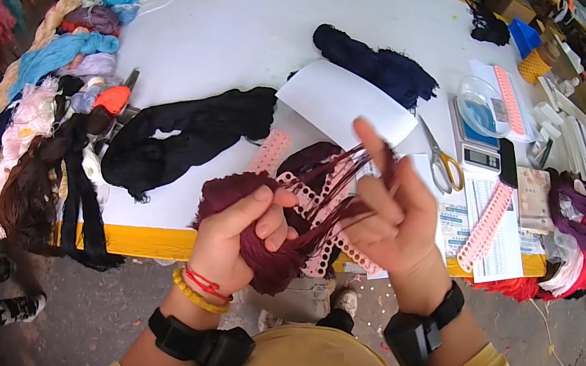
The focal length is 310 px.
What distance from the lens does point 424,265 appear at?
0.859 ft

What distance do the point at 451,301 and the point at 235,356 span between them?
0.707 feet

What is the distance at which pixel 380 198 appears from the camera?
0.816 feet

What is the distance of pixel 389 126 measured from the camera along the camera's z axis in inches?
27.48

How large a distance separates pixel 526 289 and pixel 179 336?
1.406m

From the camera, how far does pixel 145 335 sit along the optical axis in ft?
0.795

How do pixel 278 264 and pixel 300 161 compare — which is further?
pixel 300 161

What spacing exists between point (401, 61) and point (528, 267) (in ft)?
2.311

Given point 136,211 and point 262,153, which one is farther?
point 262,153

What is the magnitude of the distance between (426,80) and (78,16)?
1.007 meters

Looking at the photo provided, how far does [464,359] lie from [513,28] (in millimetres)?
1547

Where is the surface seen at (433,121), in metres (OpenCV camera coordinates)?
(0.396, -0.185, 0.798)

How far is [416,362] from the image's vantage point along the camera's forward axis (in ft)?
0.791

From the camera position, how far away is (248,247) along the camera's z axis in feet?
0.850

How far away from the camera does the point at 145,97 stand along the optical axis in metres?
0.696

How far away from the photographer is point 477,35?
98.1 centimetres

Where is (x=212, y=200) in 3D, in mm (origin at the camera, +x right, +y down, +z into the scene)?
(-69, 14, 259)

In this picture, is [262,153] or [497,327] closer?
[262,153]

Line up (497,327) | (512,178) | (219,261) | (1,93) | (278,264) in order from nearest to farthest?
1. (219,261)
2. (278,264)
3. (1,93)
4. (512,178)
5. (497,327)

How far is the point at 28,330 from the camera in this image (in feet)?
2.864

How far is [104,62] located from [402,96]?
31.16 inches

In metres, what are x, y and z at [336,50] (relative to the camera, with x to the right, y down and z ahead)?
(0.117, -0.355, 0.763)

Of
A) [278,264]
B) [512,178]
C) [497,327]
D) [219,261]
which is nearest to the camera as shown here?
[219,261]
